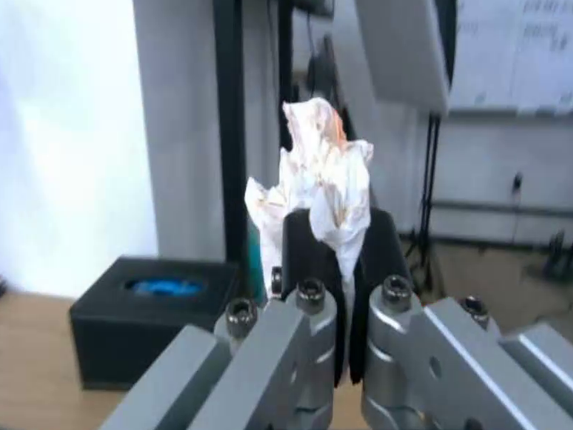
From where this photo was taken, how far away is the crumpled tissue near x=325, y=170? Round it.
about 12 cm

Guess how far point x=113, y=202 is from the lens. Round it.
about 58 cm

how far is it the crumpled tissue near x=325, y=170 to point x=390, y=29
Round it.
about 148 cm

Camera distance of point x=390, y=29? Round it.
about 142 cm

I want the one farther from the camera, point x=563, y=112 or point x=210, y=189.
point x=563, y=112

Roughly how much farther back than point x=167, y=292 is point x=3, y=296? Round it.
about 16 cm

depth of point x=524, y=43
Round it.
about 211 cm

